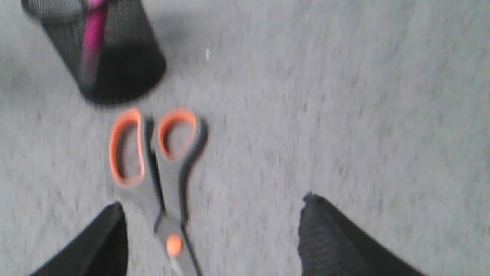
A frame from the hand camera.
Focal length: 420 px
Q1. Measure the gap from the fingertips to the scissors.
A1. about 182 mm

